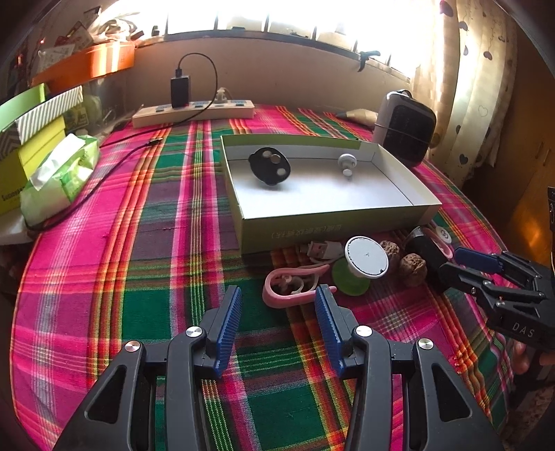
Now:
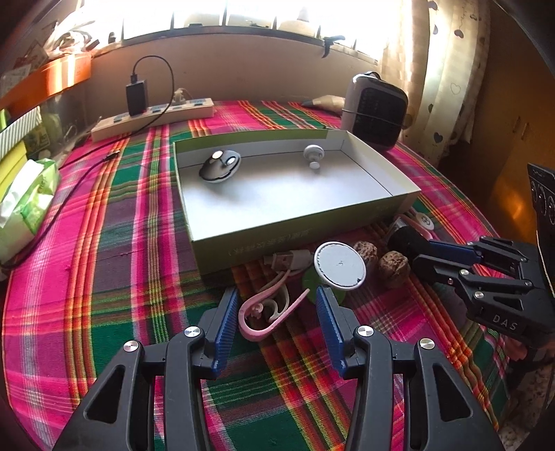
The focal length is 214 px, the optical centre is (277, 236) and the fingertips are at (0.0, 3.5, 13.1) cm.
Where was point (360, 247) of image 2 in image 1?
[385, 245]
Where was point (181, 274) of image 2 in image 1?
[222, 251]
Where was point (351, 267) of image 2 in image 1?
[376, 259]
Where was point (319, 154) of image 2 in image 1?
[352, 163]
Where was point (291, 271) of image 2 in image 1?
[323, 260]
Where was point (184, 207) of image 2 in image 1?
[233, 192]
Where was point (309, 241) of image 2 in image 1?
[341, 237]
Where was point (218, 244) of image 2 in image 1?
[263, 226]
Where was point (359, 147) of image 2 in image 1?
[389, 161]
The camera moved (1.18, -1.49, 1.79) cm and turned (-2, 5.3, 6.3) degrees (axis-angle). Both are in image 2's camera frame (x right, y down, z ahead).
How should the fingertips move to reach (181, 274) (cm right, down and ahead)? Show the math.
Match in image 1: (222, 251)
Lens distortion: too large to triangulate
Depth by eye: about 13.5 cm
Right of the camera: about -6.6 cm
Down from the camera: about 2.6 cm
Offset = (right, down, depth) - fingertips = (-6.6, 2.6, 13.5) - (0.0, 3.5, 13.1) = (-6.6, -0.9, 0.4) cm
Between the fingers? no
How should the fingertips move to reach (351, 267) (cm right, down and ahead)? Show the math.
Match in image 1: (376, 259)
Lens distortion: small
Without the rotation = (376, 259) rotated by (2, -5.3, -6.3) degrees = (354, 241)
Parallax in y = 241 - 267 = -26 px
Pixels from centre = 241 - 236 = 5 px
Depth = (focal length * move down - pixels from centre * move ahead) / parallax = (214 * (-1.49) - 5 * 1.79) / (-26) = (-318.86 - 8.95) / (-26) = -327.81 / (-26) = 12.6 cm
Right of the camera: about 4.5 cm
Down from the camera: about 1.9 cm
Offset = (right, down, depth) - fingertips = (4.5, 1.9, 12.6) - (0.0, 3.5, 13.1) = (4.5, -1.6, -0.5) cm
Between the fingers? maybe
